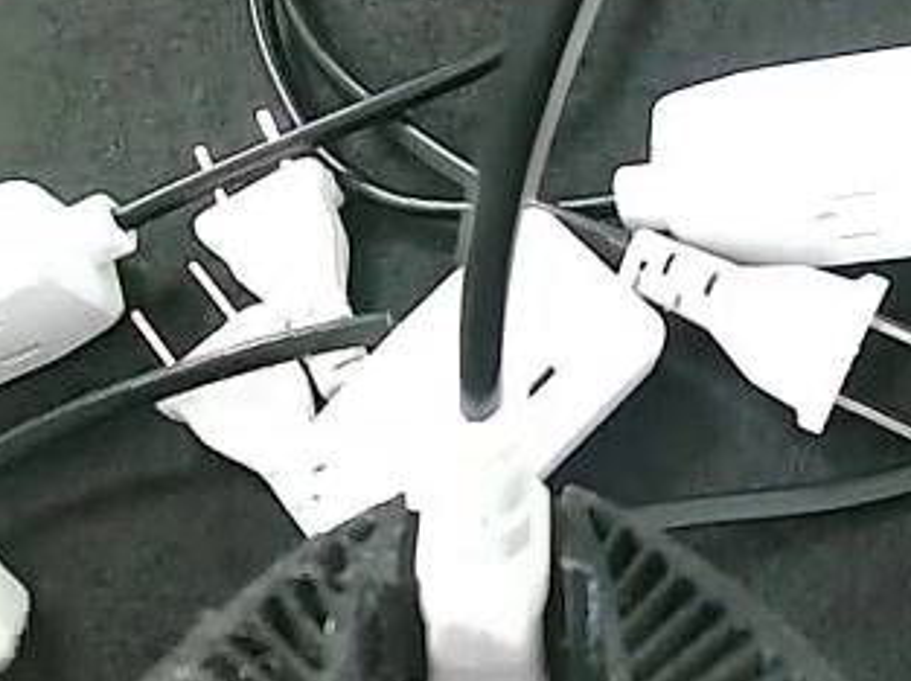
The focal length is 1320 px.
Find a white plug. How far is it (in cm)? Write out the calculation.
Position in the image: (860, 158)
Endpoints: (796, 65), (816, 262)
Size in pixels = sqrt((816 - 796)^2 + (262 - 65)^2) = 198 px
Physical size ≈ 2.9 cm
Distance = focal length * physical size / size in pixels = 1320 * 2.9 / 198 = 19.3 cm
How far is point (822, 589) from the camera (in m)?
0.19
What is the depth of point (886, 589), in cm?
18.5
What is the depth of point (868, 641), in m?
0.18
